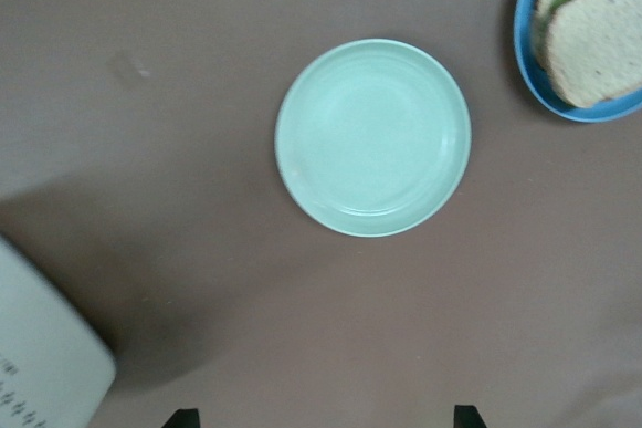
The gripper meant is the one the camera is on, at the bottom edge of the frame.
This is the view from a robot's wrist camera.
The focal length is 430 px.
Test item: indicate whether the bread slice located at [617, 37] is located left or right of the gripper.
Answer:
right
